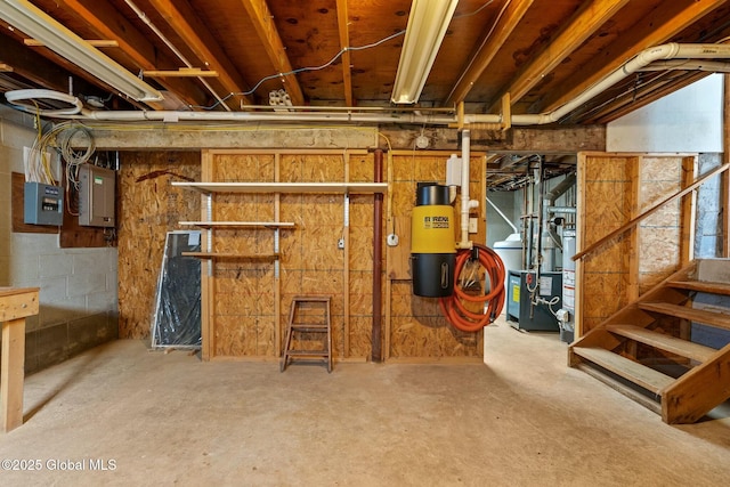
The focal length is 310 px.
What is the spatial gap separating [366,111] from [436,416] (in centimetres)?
274

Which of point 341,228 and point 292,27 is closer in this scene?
point 292,27

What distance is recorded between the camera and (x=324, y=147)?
10.3 feet

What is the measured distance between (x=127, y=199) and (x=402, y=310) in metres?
3.58

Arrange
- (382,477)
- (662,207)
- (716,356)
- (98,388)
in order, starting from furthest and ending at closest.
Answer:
(662,207)
(98,388)
(716,356)
(382,477)

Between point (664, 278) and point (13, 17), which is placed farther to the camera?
point (664, 278)

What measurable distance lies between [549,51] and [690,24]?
76 centimetres

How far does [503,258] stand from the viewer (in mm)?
5695

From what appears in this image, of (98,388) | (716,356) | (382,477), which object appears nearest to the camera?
(382,477)

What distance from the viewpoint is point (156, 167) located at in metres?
3.85

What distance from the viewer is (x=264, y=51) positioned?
243cm

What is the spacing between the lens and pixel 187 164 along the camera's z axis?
3.89 metres

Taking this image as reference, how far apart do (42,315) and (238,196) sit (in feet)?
7.12

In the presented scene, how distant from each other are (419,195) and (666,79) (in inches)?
81.0

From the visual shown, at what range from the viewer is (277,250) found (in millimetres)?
3227

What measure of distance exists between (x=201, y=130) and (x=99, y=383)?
2438 millimetres

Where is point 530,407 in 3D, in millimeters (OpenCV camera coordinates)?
(1250, 1237, 2355)

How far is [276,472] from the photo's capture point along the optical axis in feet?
5.50

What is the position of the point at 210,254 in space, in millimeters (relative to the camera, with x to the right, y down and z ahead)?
(-1477, 109, 2990)

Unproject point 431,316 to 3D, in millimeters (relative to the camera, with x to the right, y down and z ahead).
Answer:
(694, 759, 3254)

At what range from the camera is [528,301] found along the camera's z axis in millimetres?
4551

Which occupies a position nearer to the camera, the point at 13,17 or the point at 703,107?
the point at 13,17

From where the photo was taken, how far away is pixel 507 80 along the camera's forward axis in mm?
2865
